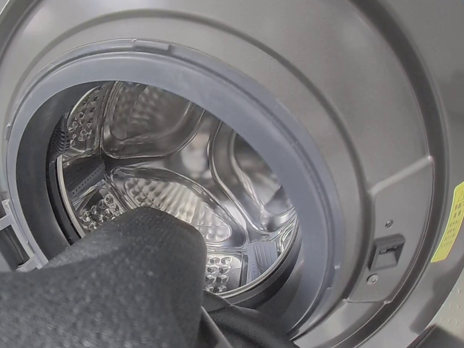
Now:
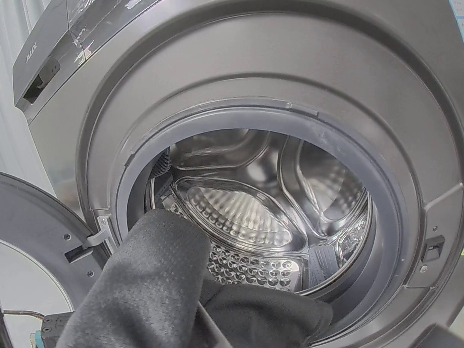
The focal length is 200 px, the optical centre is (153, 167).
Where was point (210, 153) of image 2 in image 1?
[144, 141]
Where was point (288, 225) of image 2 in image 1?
[226, 218]
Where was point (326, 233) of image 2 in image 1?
[266, 228]
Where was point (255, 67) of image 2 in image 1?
[107, 6]
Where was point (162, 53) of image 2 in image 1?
[30, 11]
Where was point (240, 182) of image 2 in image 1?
[173, 171]
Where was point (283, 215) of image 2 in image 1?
[219, 208]
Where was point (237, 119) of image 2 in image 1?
[86, 69]
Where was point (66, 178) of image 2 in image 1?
out of view
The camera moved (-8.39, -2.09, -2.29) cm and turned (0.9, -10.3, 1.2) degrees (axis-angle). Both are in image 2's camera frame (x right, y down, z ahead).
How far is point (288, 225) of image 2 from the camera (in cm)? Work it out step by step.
Same point in image 1: (226, 218)
Lens distortion: too large to triangulate
Estimated depth ~ 41.4 cm
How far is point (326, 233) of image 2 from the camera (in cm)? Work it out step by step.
Same point in image 1: (266, 228)
Lens distortion: too large to triangulate
Estimated depth ~ 36.4 cm
